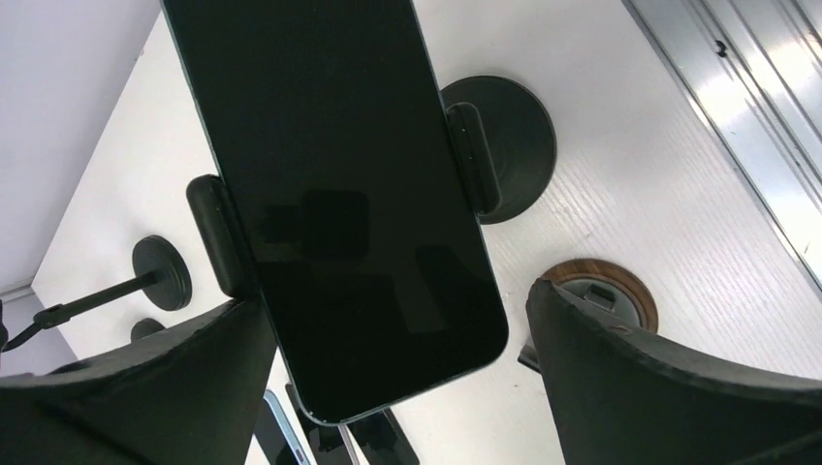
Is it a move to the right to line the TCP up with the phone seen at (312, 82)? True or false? false
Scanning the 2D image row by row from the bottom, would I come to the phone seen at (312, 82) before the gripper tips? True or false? false
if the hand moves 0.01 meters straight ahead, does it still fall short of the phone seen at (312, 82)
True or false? true
